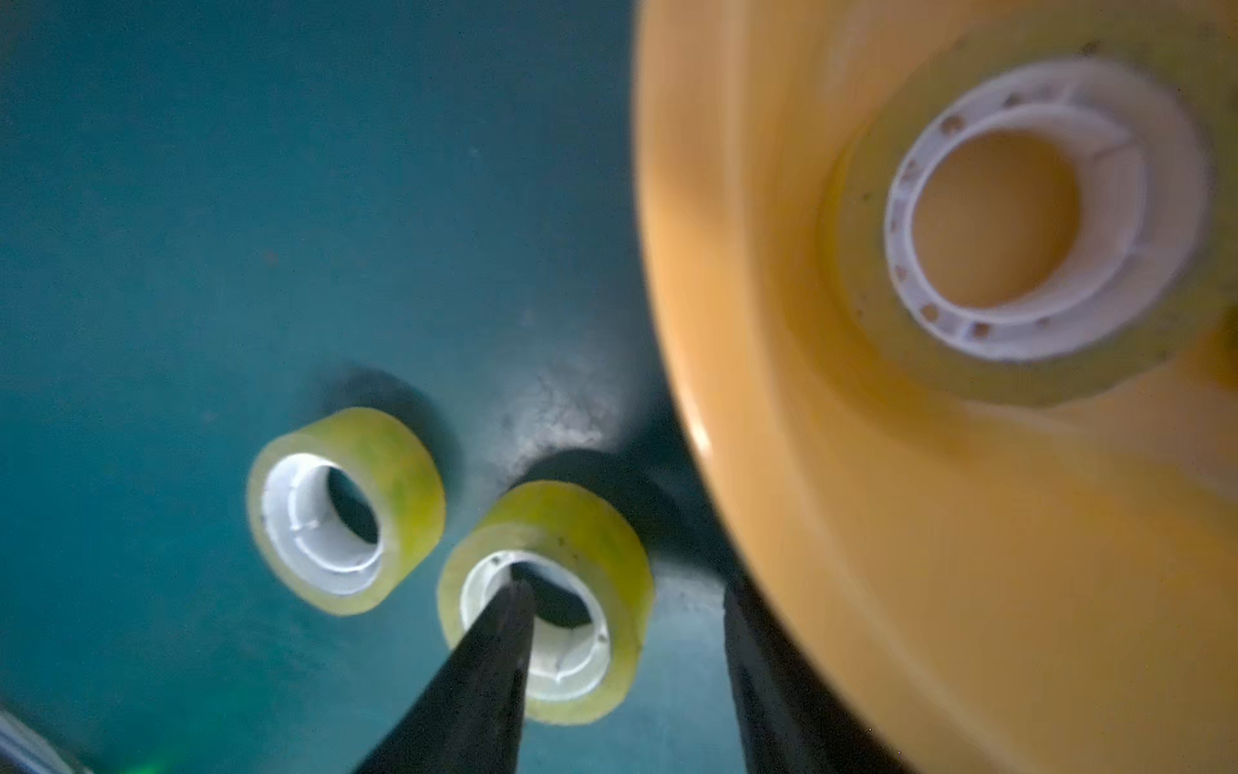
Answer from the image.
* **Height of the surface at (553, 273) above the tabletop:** 0 centimetres
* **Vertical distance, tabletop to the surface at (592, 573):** 2 centimetres
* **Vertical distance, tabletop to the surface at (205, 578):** 0 centimetres
